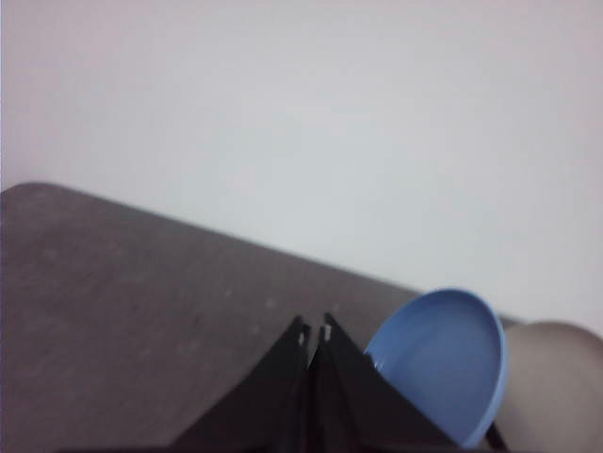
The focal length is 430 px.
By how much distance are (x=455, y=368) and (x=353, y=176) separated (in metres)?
0.424

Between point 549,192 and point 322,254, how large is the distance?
0.430m

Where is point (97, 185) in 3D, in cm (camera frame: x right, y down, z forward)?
(-38.6, -7.2, 76.9)

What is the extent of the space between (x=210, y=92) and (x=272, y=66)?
0.111 m

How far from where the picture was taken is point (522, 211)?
0.797m

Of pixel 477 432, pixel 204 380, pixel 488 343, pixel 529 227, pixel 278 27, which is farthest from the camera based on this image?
pixel 529 227

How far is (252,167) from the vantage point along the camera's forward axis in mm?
758

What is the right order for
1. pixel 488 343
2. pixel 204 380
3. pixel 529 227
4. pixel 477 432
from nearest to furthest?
pixel 477 432 < pixel 488 343 < pixel 204 380 < pixel 529 227

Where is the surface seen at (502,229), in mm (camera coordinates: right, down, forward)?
(357, 7, 813)

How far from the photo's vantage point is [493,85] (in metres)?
0.706

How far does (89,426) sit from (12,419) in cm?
6.0

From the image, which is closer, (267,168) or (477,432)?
(477,432)

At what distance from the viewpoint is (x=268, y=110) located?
0.716 meters

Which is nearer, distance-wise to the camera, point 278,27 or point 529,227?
point 278,27

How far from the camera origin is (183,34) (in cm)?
66.9

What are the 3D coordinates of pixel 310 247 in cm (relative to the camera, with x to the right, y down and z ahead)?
(-0.7, 4.2, 82.5)

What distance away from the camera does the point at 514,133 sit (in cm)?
73.7

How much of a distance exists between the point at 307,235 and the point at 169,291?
0.301 m

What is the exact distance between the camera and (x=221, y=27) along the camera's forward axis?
0.666 meters

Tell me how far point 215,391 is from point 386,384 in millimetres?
415

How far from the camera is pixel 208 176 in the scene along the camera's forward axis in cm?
76.4

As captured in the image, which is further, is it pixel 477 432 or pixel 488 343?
pixel 488 343

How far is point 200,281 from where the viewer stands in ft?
2.096
